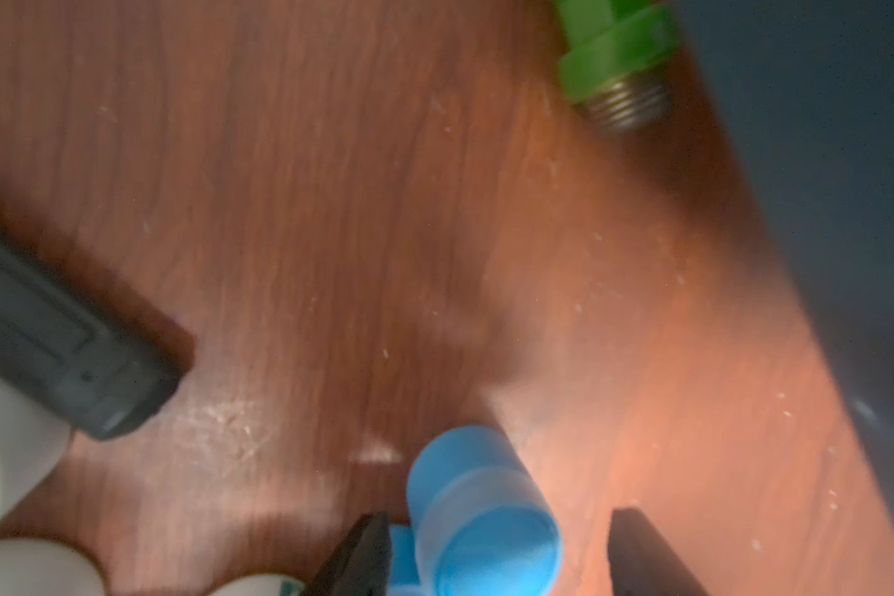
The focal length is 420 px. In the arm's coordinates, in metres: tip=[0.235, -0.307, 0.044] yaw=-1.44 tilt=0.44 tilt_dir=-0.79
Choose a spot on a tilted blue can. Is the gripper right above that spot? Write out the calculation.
Tilted blue can: at (483, 543)
Where the gripper would land: (503, 525)
Gap right in the picture ≈ -0.005 m
Gap up in the picture ≈ -0.002 m
Picture right, in the arm's axes = (cos(yaw), sin(yaw)) = (cos(-1.44), sin(-1.44)) = (0.130, -0.991)
Picture up, in the arm's axes = (-sin(yaw), cos(yaw)) = (0.991, 0.130)
Move = gap right × picture right + gap up × picture up = -0.005 × (0.130, -0.991) + (-0.002) × (0.991, 0.130) = (-0.003, 0.005) m
Target = tip + move = (0.235, -0.307) + (-0.003, 0.005) = (0.232, -0.302) m
Length of the move = √((-0.003)² + 0.005²) = 0.006 m
Lined up (within 0.02 m)? 0.006 < 0.02, so yes
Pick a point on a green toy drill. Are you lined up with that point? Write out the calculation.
Green toy drill: at (606, 19)
Where the gripper would land: (503, 525)
Gap right in the picture ≈ 0.025 m
Gap up in the picture ≈ 0.103 m
Picture right, in the arm's axes = (cos(yaw), sin(yaw)) = (cos(-1.44), sin(-1.44)) = (0.130, -0.991)
Picture up, in the arm's axes = (-sin(yaw), cos(yaw)) = (0.991, 0.130)
Move = gap right × picture right + gap up × picture up = 0.025 × (0.130, -0.991) + 0.103 × (0.991, 0.130) = (0.105, -0.011) m
Target = tip + move = (0.235, -0.307) + (0.105, -0.011) = (0.340, -0.318) m
Length of the move = √(0.105² + (-0.011)²) = 0.106 m
Lined up (within 0.02 m)? 0.106 ≥ 0.02, so no
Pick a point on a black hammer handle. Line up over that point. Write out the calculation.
Black hammer handle: at (30, 329)
Where the gripper would land: (503, 525)
Gap right in the picture ≈ -0.086 m
Gap up in the picture ≈ 0.047 m
Picture right, in the arm's axes = (cos(yaw), sin(yaw)) = (cos(-1.44), sin(-1.44)) = (0.130, -0.991)
Picture up, in the arm's axes = (-sin(yaw), cos(yaw)) = (0.991, 0.130)
Move = gap right × picture right + gap up × picture up = -0.086 × (0.130, -0.991) + 0.047 × (0.991, 0.130) = (0.035, 0.091) m
Target = tip + move = (0.235, -0.307) + (0.035, 0.091) = (0.270, -0.216) m
Length of the move = √(0.035² + 0.091²) = 0.097 m
Lined up already (within 0.02 m)? 0.097 ≥ 0.02, so no
